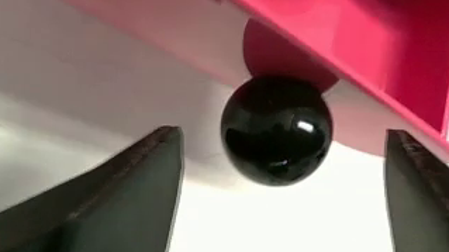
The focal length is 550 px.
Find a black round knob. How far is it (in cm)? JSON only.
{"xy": [275, 121], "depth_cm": 14.0}
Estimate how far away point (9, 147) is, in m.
0.184
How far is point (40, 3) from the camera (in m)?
0.193
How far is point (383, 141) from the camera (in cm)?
19.6
